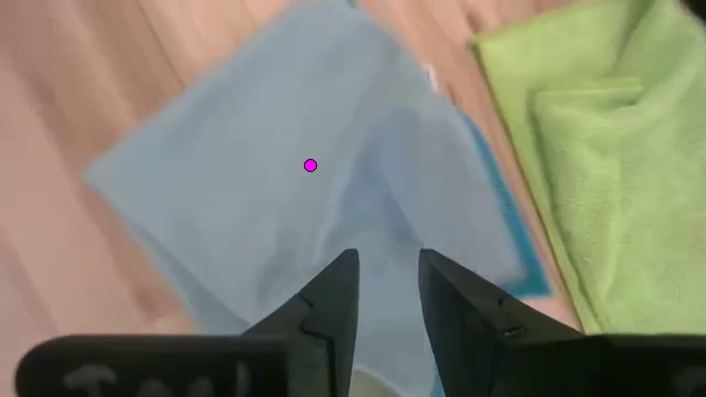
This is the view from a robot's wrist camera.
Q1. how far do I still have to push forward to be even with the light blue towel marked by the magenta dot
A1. 109 millimeters

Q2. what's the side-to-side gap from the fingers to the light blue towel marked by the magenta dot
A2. 36 millimeters to the left

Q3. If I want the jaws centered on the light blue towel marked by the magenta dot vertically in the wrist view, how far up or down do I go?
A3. 1 millimeter up

